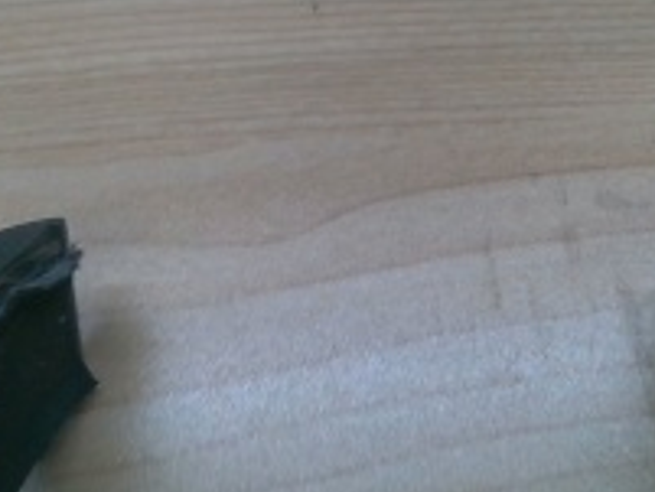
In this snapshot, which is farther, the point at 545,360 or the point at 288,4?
the point at 288,4

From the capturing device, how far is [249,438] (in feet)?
0.333

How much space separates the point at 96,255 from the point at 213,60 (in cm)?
4.1

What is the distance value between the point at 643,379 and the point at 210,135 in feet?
0.255

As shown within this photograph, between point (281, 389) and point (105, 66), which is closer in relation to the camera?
point (281, 389)

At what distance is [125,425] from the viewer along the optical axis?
10.3 cm

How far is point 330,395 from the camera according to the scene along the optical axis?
103mm

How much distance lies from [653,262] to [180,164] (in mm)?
77

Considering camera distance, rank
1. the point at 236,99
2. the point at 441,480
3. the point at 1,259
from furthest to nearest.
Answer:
the point at 236,99 > the point at 441,480 > the point at 1,259

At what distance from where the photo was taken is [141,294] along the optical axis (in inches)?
4.33

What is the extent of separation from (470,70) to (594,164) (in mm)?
27

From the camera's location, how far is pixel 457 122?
0.119 metres

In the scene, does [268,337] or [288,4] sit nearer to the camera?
[268,337]

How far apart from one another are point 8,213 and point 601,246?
95mm

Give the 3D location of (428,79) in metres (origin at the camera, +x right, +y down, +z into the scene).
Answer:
(0.018, -0.029, 0.123)

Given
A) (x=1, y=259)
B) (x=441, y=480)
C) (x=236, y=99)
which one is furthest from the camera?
(x=236, y=99)

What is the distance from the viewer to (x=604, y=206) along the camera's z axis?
0.370ft

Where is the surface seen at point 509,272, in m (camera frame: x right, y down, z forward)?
(0.028, 0.004, 0.109)

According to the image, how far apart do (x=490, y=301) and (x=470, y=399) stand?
1.5 cm

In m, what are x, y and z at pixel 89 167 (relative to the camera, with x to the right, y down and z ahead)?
(-0.040, -0.013, 0.118)

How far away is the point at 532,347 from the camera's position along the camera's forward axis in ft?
0.345

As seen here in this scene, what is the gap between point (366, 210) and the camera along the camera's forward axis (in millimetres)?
114

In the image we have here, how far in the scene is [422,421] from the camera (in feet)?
0.333
